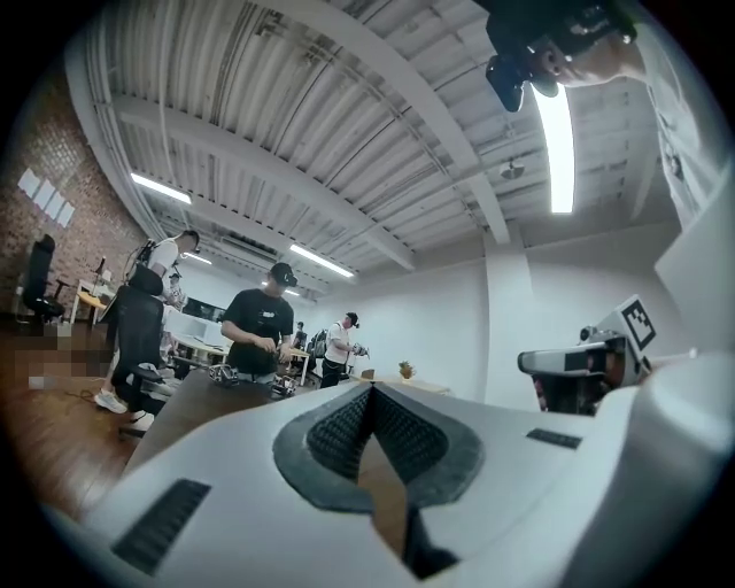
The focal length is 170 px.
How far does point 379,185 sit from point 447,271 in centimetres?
167.6

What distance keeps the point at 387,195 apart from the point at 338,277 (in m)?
3.088

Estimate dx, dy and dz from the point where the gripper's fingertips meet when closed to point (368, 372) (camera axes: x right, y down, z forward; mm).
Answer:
(-31, 958, 2061)

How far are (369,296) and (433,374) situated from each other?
211.0 centimetres

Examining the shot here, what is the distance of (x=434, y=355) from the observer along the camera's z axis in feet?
8.020

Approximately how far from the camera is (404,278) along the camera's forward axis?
3.267 metres

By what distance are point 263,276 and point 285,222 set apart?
2833 mm

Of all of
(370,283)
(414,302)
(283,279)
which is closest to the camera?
(283,279)

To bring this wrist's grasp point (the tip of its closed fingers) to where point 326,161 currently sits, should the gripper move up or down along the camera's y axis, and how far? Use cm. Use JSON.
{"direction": "up", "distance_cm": 160.7}

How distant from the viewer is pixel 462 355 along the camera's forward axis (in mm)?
2155

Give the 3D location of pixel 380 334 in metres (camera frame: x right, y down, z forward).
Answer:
(0.212, 0.758, 3.323)

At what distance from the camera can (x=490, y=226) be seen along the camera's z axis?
1712 mm

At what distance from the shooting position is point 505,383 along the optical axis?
58.95 inches

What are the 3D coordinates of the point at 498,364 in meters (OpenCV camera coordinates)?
(1.456, 0.776, 1.617)

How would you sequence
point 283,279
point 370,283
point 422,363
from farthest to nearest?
point 370,283, point 422,363, point 283,279

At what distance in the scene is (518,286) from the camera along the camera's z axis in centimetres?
169.2

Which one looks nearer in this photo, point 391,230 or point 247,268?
point 391,230

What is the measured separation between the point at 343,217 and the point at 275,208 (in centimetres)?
136.2

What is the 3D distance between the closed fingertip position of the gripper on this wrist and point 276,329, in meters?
1.220

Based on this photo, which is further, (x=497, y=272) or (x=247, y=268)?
(x=247, y=268)

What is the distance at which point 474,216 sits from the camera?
2018mm

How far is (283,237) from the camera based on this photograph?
3.198 m

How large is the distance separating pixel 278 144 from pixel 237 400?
7.808 feet

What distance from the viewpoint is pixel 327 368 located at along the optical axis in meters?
2.161

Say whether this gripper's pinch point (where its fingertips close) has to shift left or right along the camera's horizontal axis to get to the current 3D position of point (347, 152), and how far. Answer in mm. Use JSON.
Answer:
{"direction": "left", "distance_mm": 250}

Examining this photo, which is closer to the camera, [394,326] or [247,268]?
[394,326]

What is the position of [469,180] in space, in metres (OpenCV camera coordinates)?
(0.887, -1.032, 1.259)
